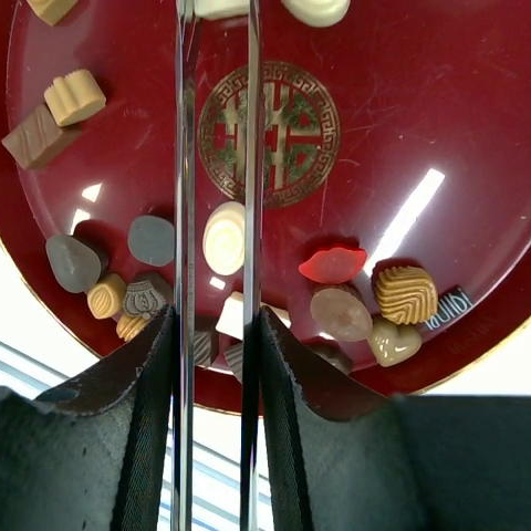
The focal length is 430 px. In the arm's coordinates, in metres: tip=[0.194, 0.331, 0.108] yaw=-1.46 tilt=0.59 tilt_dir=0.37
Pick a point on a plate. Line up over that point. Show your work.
Plate: at (420, 133)
Going straight down, the gripper lands at: (245, 256)
Gap right in the image ~ 0.080 m
Gap up in the image ~ 0.061 m
Image right, in the arm's axes = (cos(yaw), sin(yaw)) = (cos(-1.46), sin(-1.46)) = (0.111, -0.994)
Image up, in the arm's axes = (-sin(yaw), cos(yaw)) = (0.994, 0.111)
Move = gap right * image right + gap up * image up = 0.080 * (0.111, -0.994) + 0.061 * (0.994, 0.111) = (0.070, -0.073) m
Goal = tip + move = (0.194, 0.331) + (0.070, -0.073) = (0.264, 0.258) m
Length of the move = sqrt(0.070**2 + (-0.073)**2) = 0.101 m
Already lined up (within 0.02 m)? 0.101 >= 0.02, so no
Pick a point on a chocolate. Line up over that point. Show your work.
Chocolate: at (38, 138)
Going straight down, the gripper lands at: (245, 256)
Gap right in the image ~ -0.104 m
Gap up in the image ~ 0.057 m
Image right, in the arm's axes = (cos(yaw), sin(yaw)) = (cos(-1.46), sin(-1.46)) = (0.111, -0.994)
Image up, in the arm's axes = (-sin(yaw), cos(yaw)) = (0.994, 0.111)
Move = gap right * image right + gap up * image up = -0.104 * (0.111, -0.994) + 0.057 * (0.994, 0.111) = (0.045, 0.110) m
Goal = tip + move = (0.194, 0.331) + (0.045, 0.110) = (0.239, 0.441) m
Length of the move = sqrt(0.045**2 + 0.110**2) = 0.119 m
Already lined up (within 0.02 m)? 0.119 >= 0.02, so no
